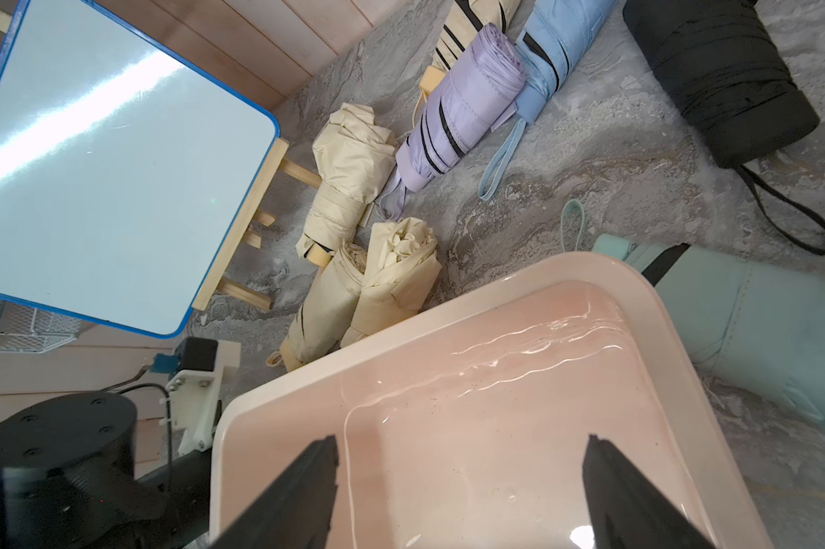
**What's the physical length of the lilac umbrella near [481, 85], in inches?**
The span of the lilac umbrella near [481, 85] along its longest direction is 8.6 inches.

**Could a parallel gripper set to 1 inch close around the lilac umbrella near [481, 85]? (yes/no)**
no

